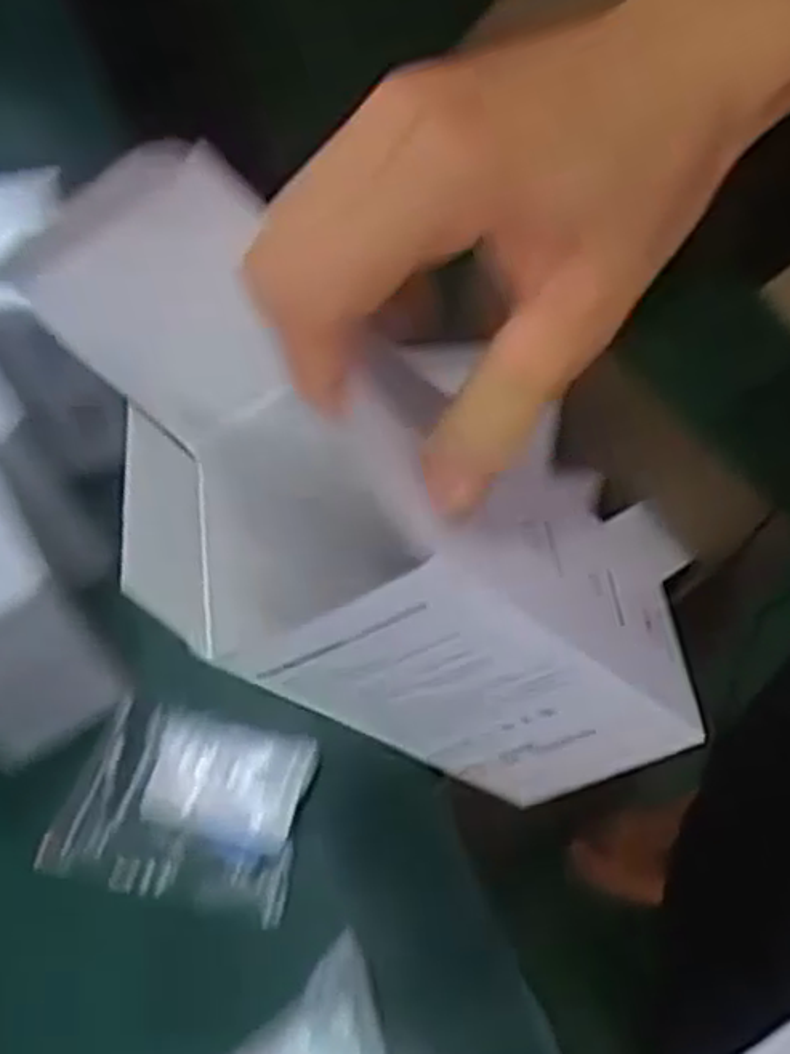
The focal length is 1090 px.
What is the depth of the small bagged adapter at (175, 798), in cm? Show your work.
Endpoints: (43, 833), (288, 892)
True size ≈ 12.9 cm
Apparent size = √((288 − 43)² + (892 − 833)²) = 252 px
Depth = focal length × true size ÷ apparent size = 1090 × 12.9 ÷ 252 = 55.8 cm
